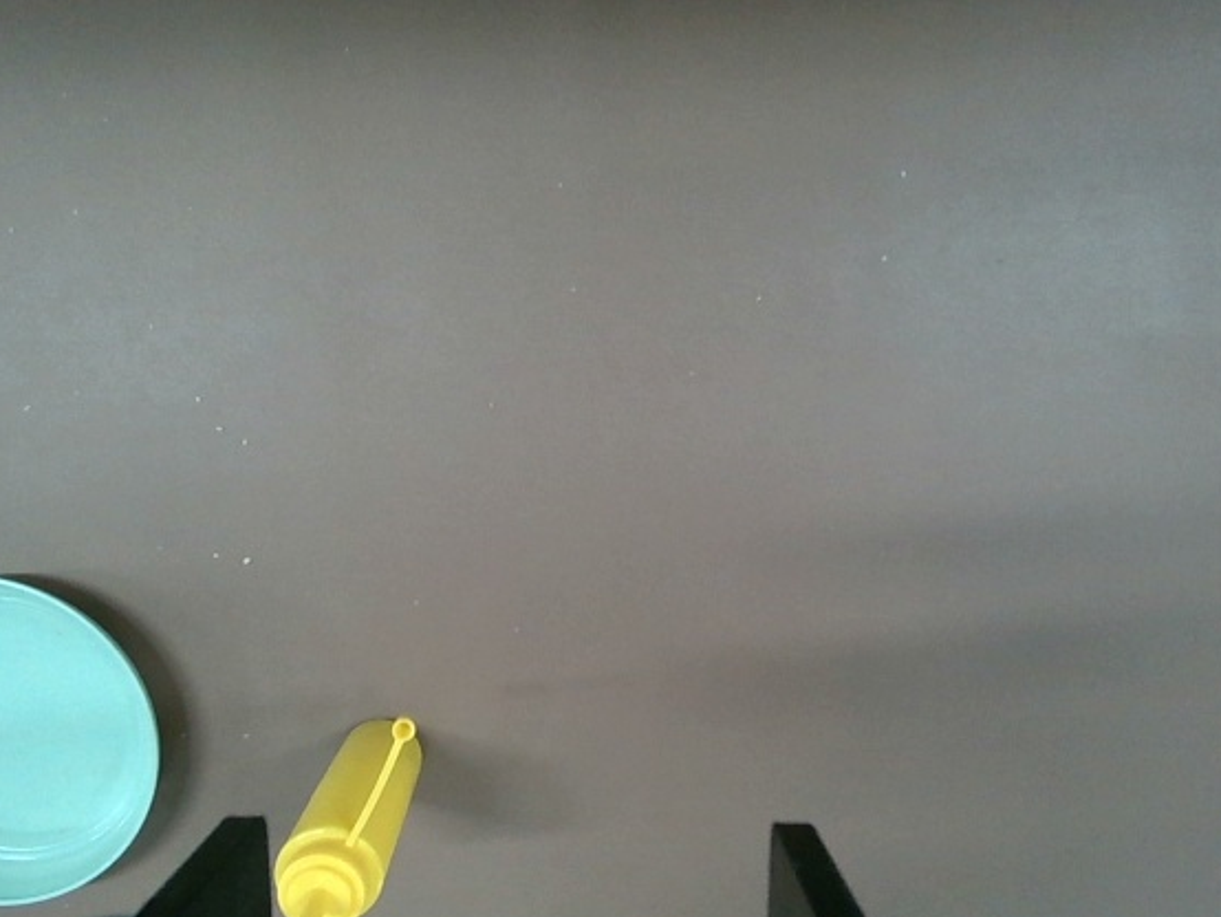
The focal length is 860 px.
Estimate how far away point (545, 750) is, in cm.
51.2
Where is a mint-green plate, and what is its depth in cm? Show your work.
Location: (14, 715)
Opposite edges: (16, 583), (16, 902)
Size in pixels = 902 − 583 = 319 px
Physical size ≈ 19.3 cm
Distance = focal length × physical size / size in pixels = 860 × 19.3 / 319 = 52.0 cm
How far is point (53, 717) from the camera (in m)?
0.50
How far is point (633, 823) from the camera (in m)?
0.52
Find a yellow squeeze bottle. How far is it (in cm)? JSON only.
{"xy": [331, 862], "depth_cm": 35.9}
